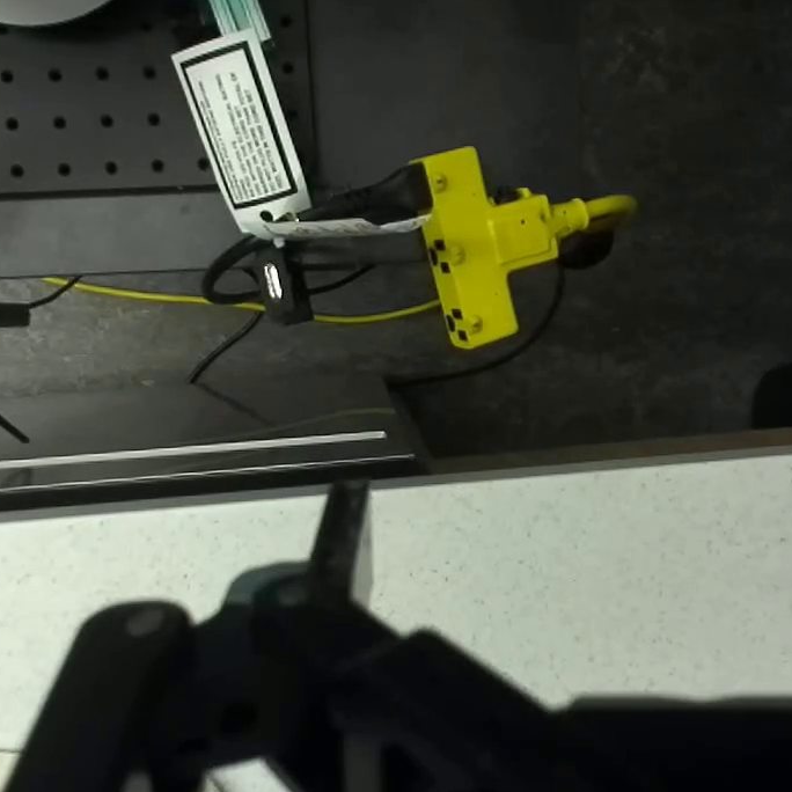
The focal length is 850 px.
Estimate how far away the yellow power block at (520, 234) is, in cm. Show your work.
Actual size ≈ 10.4 cm
Opposite edges: (428, 258), (591, 216)
Size in the image = √((591 - 428)² + (258 - 216)²) = 168 px
Distance = focal length × actual size / size in the image = 850 × 10.4 / 168 = 52.6 cm
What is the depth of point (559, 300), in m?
1.36
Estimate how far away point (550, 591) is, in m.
0.48
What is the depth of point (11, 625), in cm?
46.0
